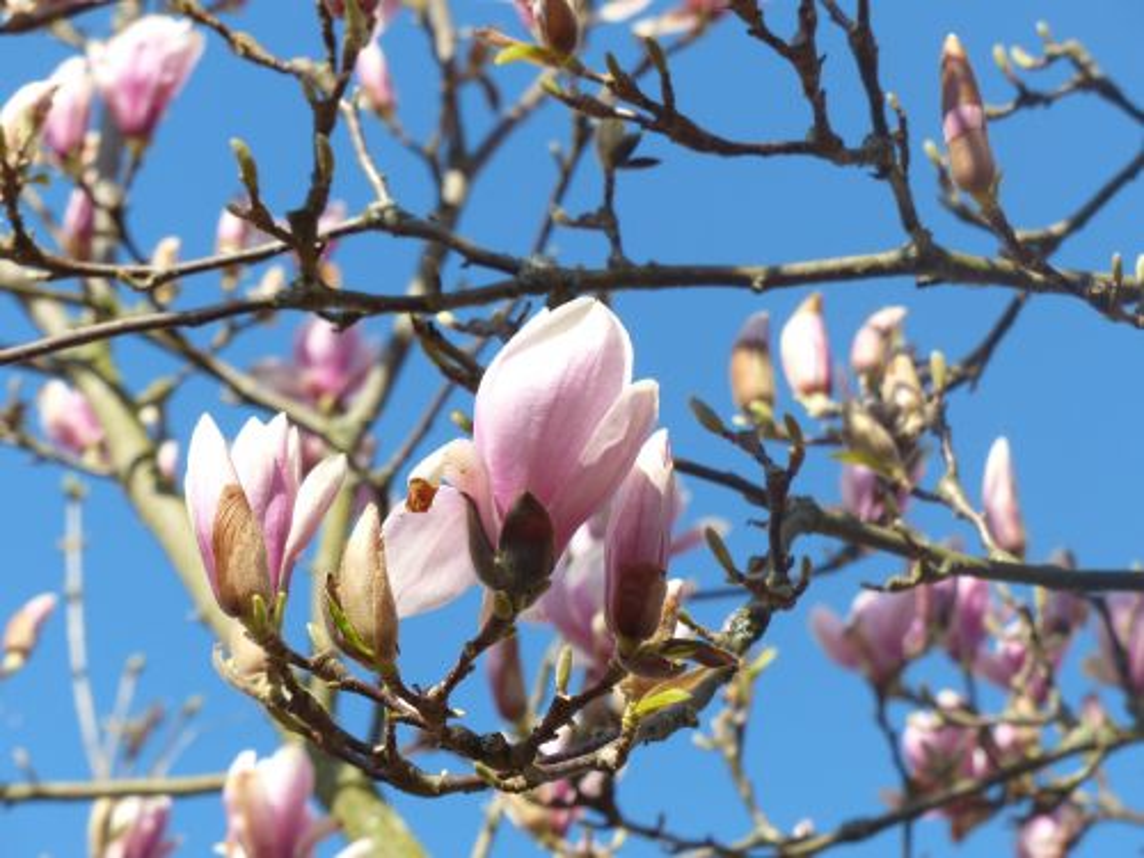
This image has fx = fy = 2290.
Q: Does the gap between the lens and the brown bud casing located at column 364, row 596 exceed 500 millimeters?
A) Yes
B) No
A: A
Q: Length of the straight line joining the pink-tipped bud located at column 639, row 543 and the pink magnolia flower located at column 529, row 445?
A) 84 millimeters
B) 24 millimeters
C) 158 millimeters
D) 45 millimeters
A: D
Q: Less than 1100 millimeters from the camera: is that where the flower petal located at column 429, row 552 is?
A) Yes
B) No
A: A
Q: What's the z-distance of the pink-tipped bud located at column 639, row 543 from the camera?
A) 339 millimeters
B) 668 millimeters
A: B
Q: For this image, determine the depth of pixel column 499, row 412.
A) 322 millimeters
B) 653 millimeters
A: B
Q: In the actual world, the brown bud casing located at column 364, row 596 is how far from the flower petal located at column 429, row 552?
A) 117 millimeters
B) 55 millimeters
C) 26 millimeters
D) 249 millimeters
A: B
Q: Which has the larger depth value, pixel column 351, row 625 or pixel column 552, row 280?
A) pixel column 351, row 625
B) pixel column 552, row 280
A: B
